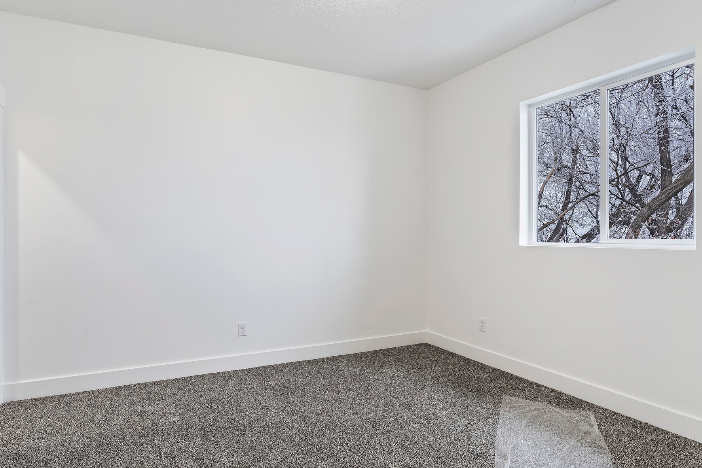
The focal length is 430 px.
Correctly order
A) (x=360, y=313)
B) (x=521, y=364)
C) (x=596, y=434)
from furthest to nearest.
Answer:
(x=360, y=313) > (x=521, y=364) > (x=596, y=434)

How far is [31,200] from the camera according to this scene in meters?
2.84

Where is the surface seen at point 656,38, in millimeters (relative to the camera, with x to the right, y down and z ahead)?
(1799, -1153, 2583)

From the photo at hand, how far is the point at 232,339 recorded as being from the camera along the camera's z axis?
3507 mm

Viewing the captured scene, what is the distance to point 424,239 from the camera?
4490 mm

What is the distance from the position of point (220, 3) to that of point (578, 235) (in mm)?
3008

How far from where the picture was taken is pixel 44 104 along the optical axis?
2.87 meters

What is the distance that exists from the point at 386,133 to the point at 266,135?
1255 mm

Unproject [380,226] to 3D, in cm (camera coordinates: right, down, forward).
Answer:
(28, -8, 424)

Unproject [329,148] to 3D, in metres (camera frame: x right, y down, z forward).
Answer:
(-0.20, -0.79, 3.96)

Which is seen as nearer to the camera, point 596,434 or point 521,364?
point 596,434

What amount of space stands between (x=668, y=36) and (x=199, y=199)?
3281 mm

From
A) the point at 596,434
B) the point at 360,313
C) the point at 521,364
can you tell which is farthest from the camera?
the point at 360,313

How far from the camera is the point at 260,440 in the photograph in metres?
2.28

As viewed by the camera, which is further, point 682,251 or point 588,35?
point 588,35

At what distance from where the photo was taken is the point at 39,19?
286 cm

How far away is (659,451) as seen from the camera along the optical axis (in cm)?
226

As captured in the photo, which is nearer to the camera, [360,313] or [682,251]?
[682,251]

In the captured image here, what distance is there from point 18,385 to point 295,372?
1.92 metres

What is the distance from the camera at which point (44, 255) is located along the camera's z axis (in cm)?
288

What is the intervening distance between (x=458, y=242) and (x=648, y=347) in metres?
1.74

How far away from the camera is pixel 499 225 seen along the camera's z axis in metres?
3.67

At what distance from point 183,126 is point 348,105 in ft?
5.08
